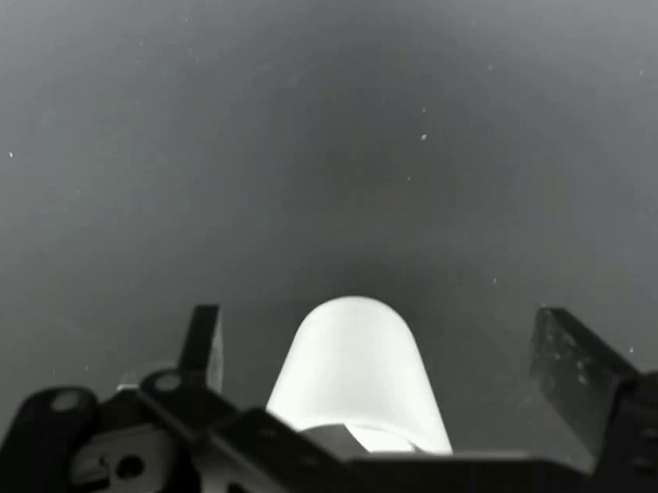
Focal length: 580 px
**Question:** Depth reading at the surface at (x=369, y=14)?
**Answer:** 28.0 centimetres

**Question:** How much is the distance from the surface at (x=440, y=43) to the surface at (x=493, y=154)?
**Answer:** 6.0 centimetres

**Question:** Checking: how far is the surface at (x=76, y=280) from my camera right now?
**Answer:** 33.3 centimetres

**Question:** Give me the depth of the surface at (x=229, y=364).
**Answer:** 34.4 centimetres

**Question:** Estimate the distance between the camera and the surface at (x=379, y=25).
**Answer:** 28.1 centimetres

